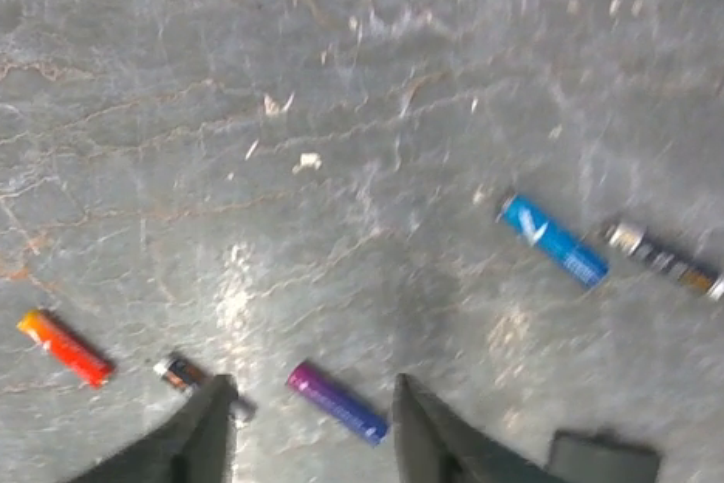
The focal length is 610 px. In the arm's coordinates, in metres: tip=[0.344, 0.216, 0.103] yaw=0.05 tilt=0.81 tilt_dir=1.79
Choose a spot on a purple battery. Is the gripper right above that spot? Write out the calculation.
Purple battery: pixel (310, 381)
Spot straight below the gripper: (354, 343)
Error right in the picture ≈ -0.017 m
Error up in the picture ≈ -0.015 m
Picture right, in the arm's axes = (cos(yaw), sin(yaw)) = (cos(0.05), sin(0.05)) = (0.999, 0.050)
Picture up, in the arm's axes = (-sin(yaw), cos(yaw)) = (-0.050, 0.999)
Move = error right × picture right + error up × picture up = -0.017 × (0.999, 0.050) + (-0.015) × (-0.050, 0.999) = (-0.016, -0.016) m
Goal = tip + move = (0.344, 0.216) + (-0.016, -0.016) = (0.328, 0.200) m
Length of the move = √((-0.016)² + (-0.016)²) = 0.023 m
Lined up (within 0.02 m)? 0.023 ≥ 0.02, so no
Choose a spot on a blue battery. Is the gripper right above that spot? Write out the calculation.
Blue battery: pixel (536, 226)
Spot straight below the gripper: (354, 343)
Error right in the picture ≈ 0.065 m
Error up in the picture ≈ 0.043 m
Picture right, in the arm's axes = (cos(yaw), sin(yaw)) = (cos(0.05), sin(0.05)) = (0.999, 0.050)
Picture up, in the arm's axes = (-sin(yaw), cos(yaw)) = (-0.050, 0.999)
Move = error right × picture right + error up × picture up = 0.065 × (0.999, 0.050) + 0.043 × (-0.050, 0.999) = (0.063, 0.046) m
Goal = tip + move = (0.344, 0.216) + (0.063, 0.046) = (0.407, 0.262) m
Length of the move = √(0.063² + 0.046²) = 0.078 m
Lined up (within 0.02 m)? 0.078 ≥ 0.02, so no
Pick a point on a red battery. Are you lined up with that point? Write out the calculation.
Red battery: pixel (51, 335)
Spot straight below the gripper: (354, 343)
Error right in the picture ≈ -0.124 m
Error up in the picture ≈ 0.003 m
Picture right, in the arm's axes = (cos(yaw), sin(yaw)) = (cos(0.05), sin(0.05)) = (0.999, 0.050)
Picture up, in the arm's axes = (-sin(yaw), cos(yaw)) = (-0.050, 0.999)
Move = error right × picture right + error up × picture up = -0.124 × (0.999, 0.050) + 0.003 × (-0.050, 0.999) = (-0.124, -0.003) m
Goal = tip + move = (0.344, 0.216) + (-0.124, -0.003) = (0.220, 0.213) m
Length of the move = √((-0.124)² + (-0.003)²) = 0.124 m
Lined up (within 0.02 m)? 0.124 ≥ 0.02, so no
